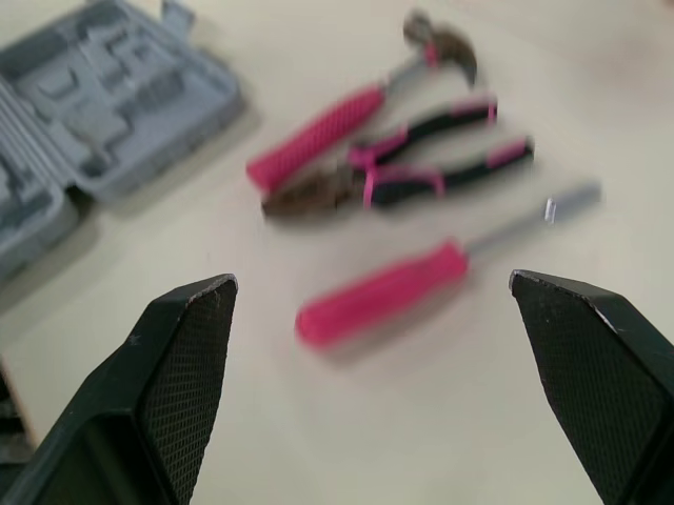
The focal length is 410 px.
Give me the range from the camera to the spot at [380, 306]. -> roughly 18 centimetres
Give me the range from the camera to the spot at [167, 147]. -> roughly 25 centimetres
Give me the range from the camera to the spot at [593, 404]. -> roughly 7 centimetres
